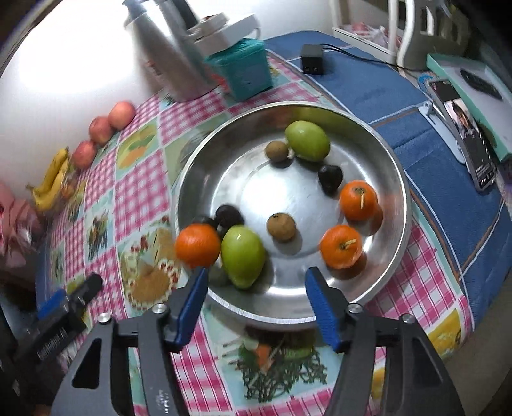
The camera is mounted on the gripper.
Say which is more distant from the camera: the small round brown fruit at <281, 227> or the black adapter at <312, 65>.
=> The black adapter lies farther out.
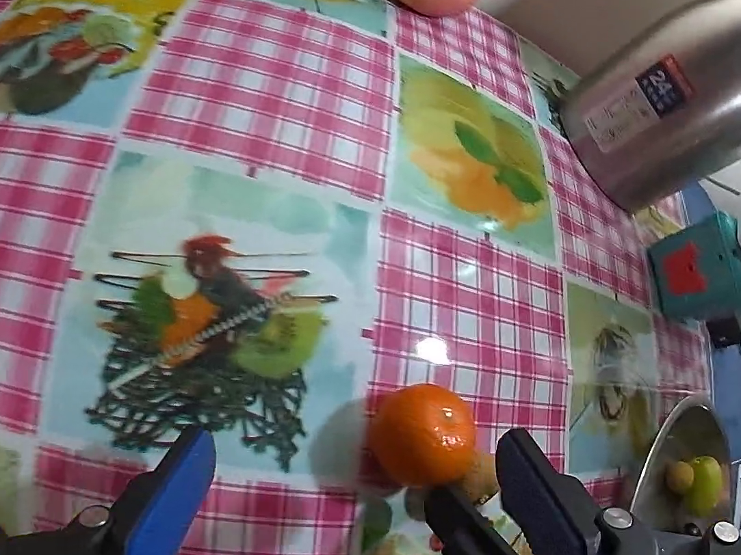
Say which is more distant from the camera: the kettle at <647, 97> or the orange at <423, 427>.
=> The kettle lies farther out.
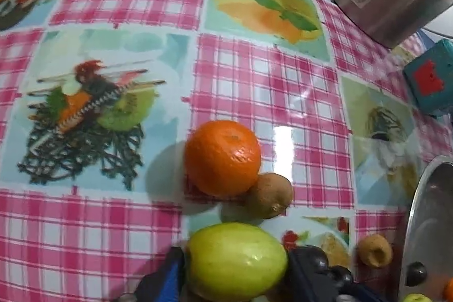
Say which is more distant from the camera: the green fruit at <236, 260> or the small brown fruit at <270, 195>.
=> The small brown fruit lies farther out.
